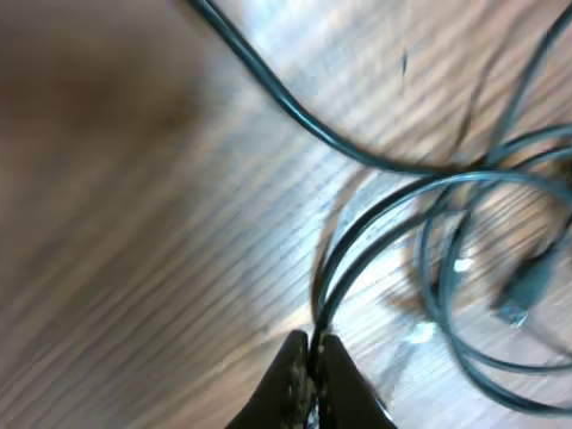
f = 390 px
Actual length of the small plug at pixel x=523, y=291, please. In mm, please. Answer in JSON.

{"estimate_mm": 51}

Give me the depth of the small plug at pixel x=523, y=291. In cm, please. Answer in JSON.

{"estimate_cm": 20.3}

